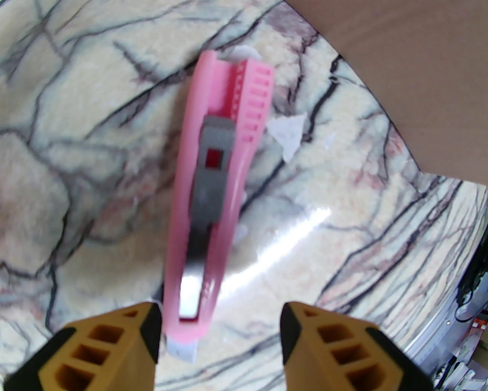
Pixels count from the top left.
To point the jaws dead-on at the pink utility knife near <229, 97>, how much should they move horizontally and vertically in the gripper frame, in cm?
Right 1.1 centimetres and up 7.0 centimetres.

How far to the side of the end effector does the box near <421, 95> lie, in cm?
Right 10.9 centimetres.

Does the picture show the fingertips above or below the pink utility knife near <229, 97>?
Below.

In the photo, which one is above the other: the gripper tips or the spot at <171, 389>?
The gripper tips.

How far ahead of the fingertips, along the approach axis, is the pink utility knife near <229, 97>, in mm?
Roughly 46 millimetres.

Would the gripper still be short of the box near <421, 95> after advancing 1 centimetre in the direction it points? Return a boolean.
True

